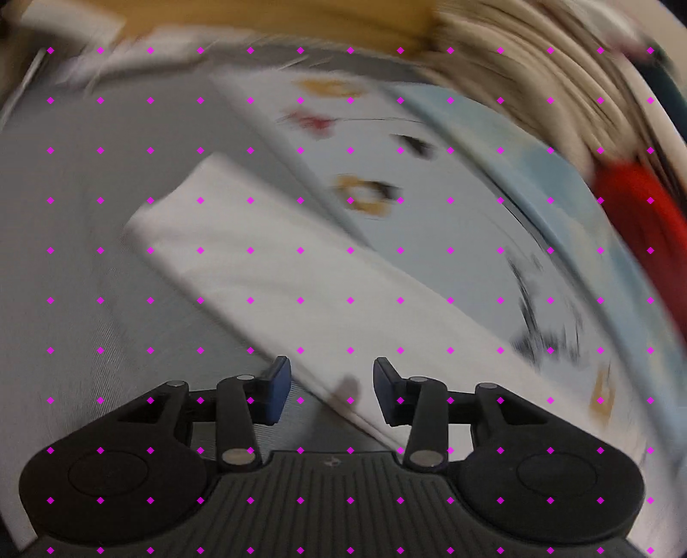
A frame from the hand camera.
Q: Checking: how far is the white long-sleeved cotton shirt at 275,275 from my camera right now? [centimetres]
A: Approximately 23.1 cm.
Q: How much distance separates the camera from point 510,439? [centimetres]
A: Approximately 6.1 cm.
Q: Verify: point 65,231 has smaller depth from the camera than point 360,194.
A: Yep.
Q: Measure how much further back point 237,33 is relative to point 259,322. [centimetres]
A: Approximately 29.9 cm.
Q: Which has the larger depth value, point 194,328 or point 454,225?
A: Point 454,225.
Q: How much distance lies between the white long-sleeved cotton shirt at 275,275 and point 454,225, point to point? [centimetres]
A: Approximately 23.7 cm.
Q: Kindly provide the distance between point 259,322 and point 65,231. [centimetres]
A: Approximately 18.1 cm.
